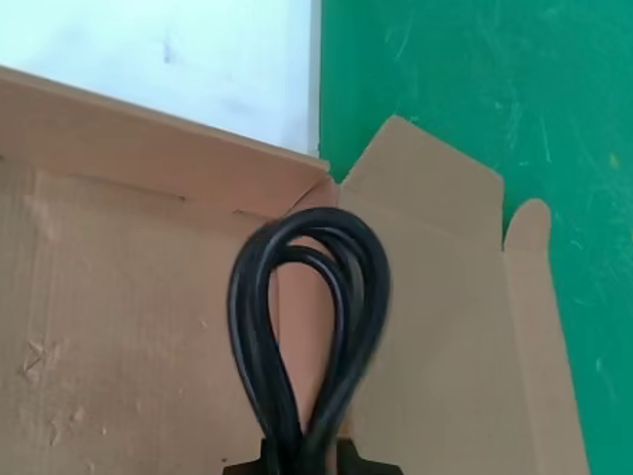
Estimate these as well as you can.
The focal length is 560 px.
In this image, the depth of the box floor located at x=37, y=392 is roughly 0.22 m.
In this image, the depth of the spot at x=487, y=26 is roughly 0.50 m.
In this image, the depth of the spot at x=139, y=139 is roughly 0.25 m.
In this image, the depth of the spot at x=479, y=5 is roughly 0.51 m.
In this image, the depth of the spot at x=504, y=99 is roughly 0.48 m.
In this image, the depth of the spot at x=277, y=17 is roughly 0.38 m.
